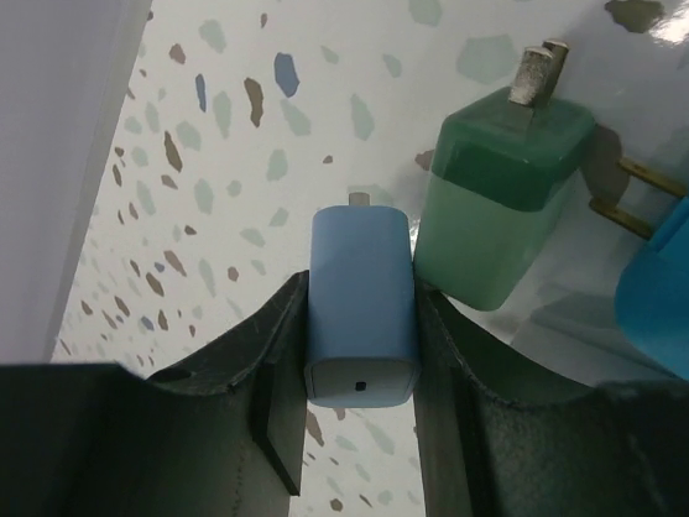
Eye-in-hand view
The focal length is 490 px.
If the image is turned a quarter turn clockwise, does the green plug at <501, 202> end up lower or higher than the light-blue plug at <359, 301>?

lower

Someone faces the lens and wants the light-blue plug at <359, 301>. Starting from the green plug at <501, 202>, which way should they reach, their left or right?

right

